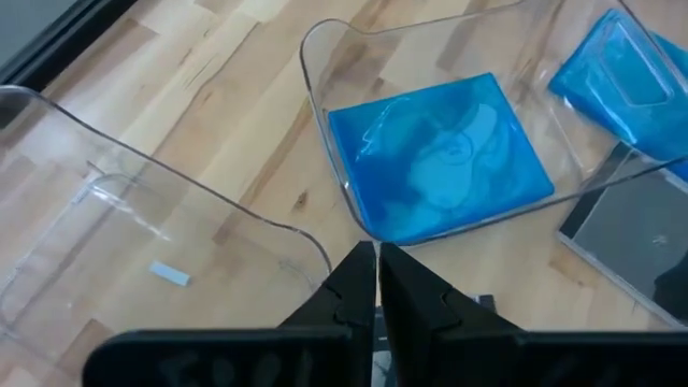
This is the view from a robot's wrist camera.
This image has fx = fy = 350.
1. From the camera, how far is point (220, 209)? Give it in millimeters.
311
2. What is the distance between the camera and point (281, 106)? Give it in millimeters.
351
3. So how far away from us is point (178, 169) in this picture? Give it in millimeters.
322
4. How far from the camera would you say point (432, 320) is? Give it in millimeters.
61
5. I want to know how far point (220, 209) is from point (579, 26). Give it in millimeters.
453
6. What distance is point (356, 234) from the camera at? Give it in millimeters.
309
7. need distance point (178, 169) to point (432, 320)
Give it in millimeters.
316
